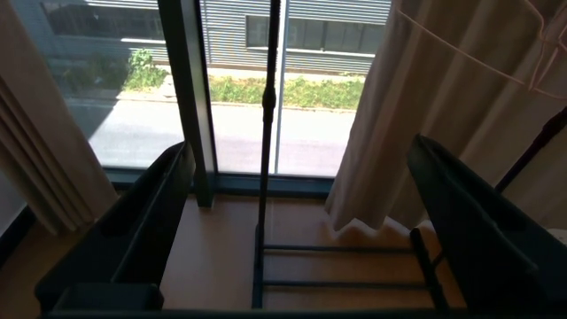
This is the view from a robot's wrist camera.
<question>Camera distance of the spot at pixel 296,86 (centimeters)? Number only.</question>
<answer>117.8</answer>
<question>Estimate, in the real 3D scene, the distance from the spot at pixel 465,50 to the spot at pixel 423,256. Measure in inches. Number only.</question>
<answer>36.4</answer>
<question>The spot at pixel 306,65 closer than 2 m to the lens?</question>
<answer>Yes.</answer>
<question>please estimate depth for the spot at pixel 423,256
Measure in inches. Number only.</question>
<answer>52.0</answer>
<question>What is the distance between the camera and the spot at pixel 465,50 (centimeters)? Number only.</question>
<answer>79.8</answer>
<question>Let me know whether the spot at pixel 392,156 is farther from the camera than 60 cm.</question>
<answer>Yes.</answer>
